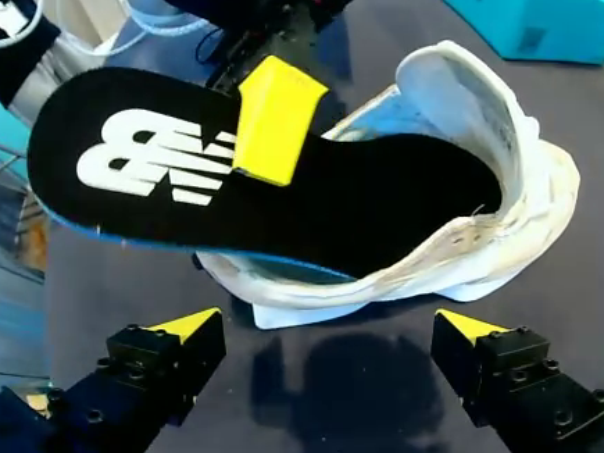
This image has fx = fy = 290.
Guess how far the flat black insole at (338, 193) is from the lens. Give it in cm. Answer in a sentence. The flat black insole at (338, 193) sits about 12.1 cm away.
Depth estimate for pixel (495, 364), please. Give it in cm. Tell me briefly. Looks like 5.8 cm.
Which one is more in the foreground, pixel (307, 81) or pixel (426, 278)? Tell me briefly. Pixel (307, 81), it seems.
